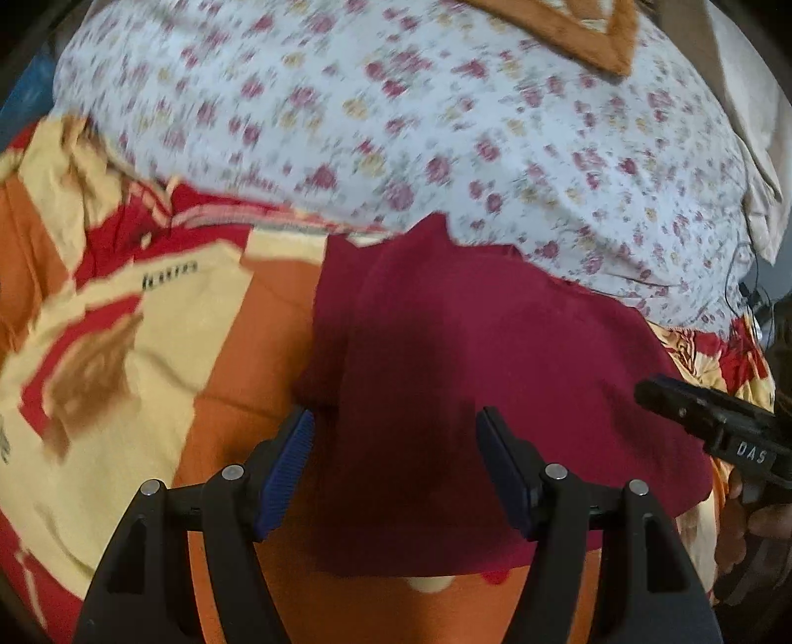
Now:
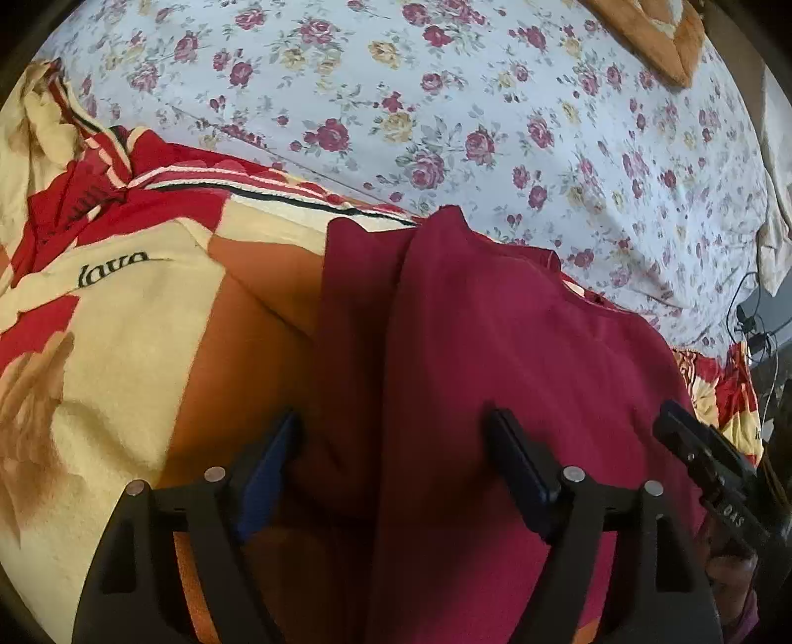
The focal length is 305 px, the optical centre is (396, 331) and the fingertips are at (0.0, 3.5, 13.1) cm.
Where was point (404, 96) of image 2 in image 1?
[374, 140]
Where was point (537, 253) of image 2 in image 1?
[498, 249]
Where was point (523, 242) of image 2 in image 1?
[490, 242]
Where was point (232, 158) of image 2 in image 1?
[251, 199]
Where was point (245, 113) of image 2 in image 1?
[258, 165]
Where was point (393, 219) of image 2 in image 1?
[378, 236]
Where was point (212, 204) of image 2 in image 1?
[240, 233]
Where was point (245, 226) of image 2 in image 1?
[266, 248]
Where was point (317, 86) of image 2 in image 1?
[309, 141]
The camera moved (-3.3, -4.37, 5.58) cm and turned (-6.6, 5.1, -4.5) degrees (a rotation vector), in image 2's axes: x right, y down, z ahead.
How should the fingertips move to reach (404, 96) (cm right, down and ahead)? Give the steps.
Same point in image 1: (374, 140)
Lens distortion: too large to triangulate
Depth: about 17.5 cm
Right of the camera: about 0.6 cm
Down from the camera: about -17.2 cm
Offset = (right, down, depth) - fingertips = (0.6, -17.2, 17.5) - (0.0, 3.5, 13.1) = (0.6, -20.7, 4.4) cm
Is that point where the fingertips would close? no
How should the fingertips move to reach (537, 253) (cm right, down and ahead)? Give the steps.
Same point in image 1: (498, 249)
Lens distortion: too large to triangulate
Depth: about 23.1 cm
Right of the camera: about 11.9 cm
Down from the camera: about -6.5 cm
Offset = (right, down, depth) - fingertips = (11.9, -6.5, 23.1) - (0.0, 3.5, 13.1) = (11.9, -10.0, 10.0) cm
Is that point where the fingertips would close? no
